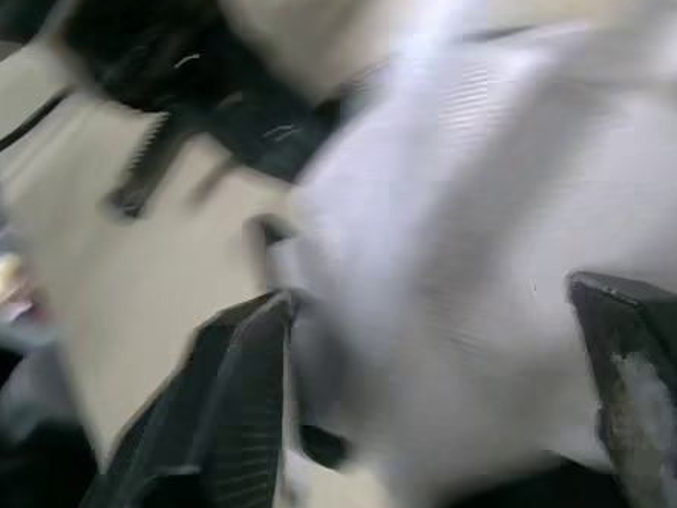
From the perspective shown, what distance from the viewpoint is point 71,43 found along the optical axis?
0.16 m

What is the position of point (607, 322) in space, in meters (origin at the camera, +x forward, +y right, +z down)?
(0.085, 0.039, 0.010)

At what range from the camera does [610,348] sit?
3.32 inches

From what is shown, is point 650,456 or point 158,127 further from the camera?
point 158,127

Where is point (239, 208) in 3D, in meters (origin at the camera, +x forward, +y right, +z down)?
(0.221, -0.035, -0.016)

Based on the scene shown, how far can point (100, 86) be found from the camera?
176 mm

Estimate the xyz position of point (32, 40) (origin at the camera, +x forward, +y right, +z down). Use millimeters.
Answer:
(154, -75, -53)

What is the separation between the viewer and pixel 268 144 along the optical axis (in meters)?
0.19

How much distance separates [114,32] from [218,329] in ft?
0.39

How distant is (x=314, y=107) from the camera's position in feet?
0.68

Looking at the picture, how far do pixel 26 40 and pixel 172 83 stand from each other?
0.141 feet

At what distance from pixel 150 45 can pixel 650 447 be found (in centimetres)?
15.9

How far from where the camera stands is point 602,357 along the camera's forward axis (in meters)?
0.09

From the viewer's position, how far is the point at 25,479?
0.38 m

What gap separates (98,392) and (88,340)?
25 millimetres

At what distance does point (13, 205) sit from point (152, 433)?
0.981ft

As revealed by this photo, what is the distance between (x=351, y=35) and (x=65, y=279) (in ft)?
0.54

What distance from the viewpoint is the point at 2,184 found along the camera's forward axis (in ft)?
1.11

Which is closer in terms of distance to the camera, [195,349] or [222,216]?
[195,349]

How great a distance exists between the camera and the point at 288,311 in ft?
0.32
